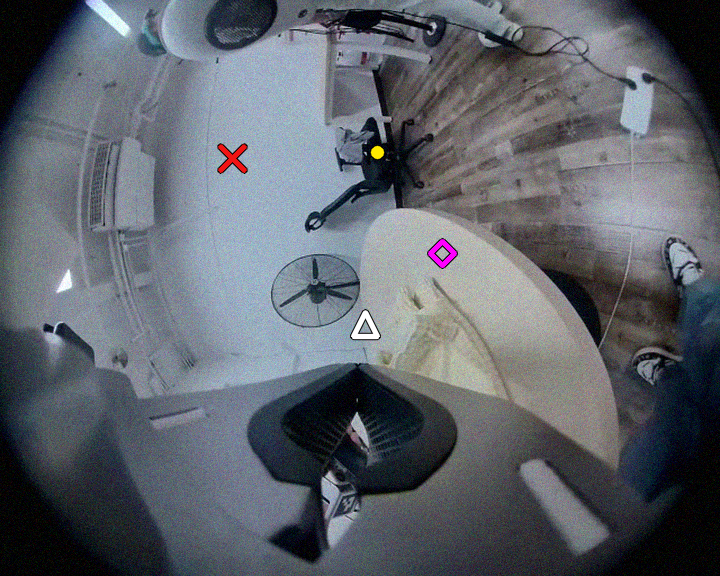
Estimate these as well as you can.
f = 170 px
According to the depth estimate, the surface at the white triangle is 89.4cm from the camera.
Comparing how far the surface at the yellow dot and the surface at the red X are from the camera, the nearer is the surface at the yellow dot.
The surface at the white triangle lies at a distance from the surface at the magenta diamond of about 77.7cm.
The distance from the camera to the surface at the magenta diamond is 16.3cm.
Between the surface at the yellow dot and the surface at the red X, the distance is 159.4cm.
